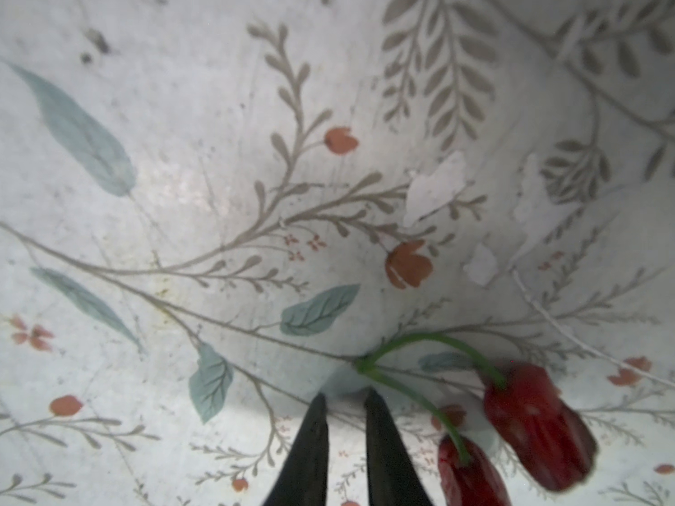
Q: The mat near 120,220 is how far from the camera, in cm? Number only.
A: 7.0
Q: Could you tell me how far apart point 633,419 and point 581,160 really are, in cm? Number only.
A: 9.4
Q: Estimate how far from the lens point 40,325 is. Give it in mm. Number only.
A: 83
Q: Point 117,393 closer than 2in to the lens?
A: No
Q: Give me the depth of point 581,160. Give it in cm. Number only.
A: 6.3
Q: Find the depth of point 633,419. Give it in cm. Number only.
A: 10.1
